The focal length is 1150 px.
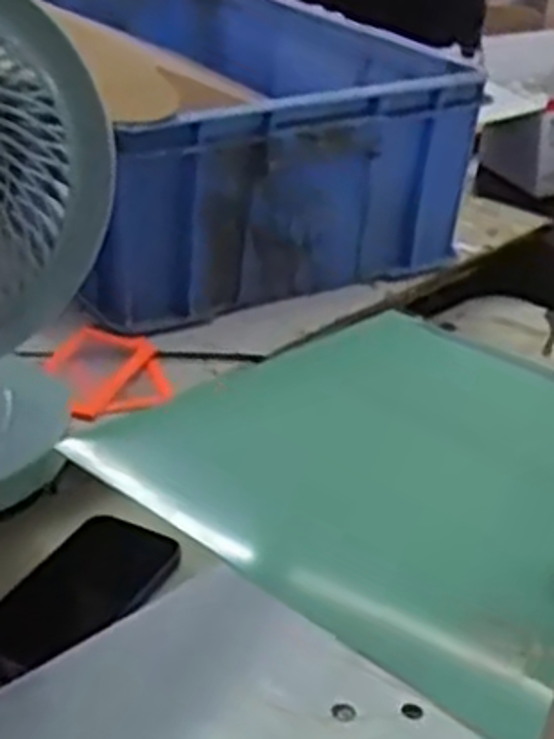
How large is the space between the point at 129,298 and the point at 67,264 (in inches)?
9.64

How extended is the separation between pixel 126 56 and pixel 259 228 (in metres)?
0.175

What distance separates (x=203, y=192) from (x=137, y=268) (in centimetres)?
7.3

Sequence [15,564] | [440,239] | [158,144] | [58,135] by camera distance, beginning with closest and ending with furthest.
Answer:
1. [58,135]
2. [15,564]
3. [158,144]
4. [440,239]

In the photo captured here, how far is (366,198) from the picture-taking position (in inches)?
37.47

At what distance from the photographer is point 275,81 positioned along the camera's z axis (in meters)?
1.175

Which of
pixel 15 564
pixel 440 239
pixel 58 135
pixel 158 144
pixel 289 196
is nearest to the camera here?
pixel 58 135

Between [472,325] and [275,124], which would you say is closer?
[275,124]

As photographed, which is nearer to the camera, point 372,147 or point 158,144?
point 158,144

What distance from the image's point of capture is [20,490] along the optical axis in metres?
0.663

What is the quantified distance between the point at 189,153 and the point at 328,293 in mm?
212

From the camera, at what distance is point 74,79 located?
581 millimetres

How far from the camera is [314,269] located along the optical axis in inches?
38.01

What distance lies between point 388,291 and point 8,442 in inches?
16.97

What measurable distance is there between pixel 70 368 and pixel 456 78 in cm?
38.8

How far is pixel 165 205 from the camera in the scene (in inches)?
32.97

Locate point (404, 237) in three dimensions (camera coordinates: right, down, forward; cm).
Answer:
(10.6, -11.0, 100.0)

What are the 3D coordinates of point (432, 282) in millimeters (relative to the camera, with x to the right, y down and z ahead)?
(134, -74, 1029)

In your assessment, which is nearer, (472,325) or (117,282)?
(117,282)

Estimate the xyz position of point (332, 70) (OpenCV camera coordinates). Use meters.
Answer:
(0.050, -0.277, 1.110)

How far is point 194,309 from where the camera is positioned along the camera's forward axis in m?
0.899

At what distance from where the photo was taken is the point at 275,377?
2.551ft

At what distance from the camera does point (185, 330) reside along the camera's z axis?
0.906m
